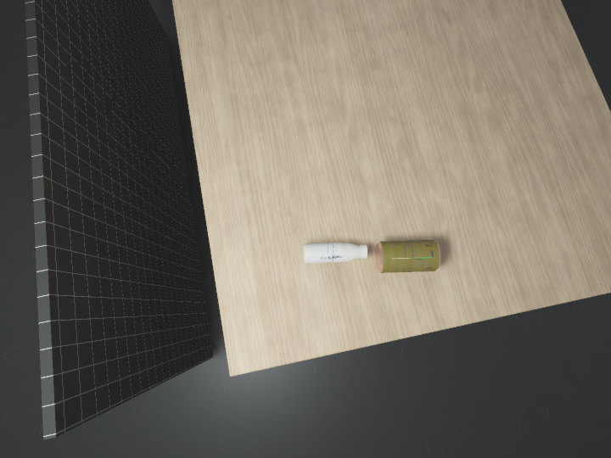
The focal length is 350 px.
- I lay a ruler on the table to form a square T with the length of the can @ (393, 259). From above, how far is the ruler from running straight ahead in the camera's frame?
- 2 degrees
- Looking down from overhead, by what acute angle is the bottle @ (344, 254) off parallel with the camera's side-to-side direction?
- 2 degrees
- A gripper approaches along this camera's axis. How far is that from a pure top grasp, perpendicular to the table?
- 13 degrees
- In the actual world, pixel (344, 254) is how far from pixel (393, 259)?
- 10.1 cm
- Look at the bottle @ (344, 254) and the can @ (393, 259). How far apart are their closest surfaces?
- 2.1 cm
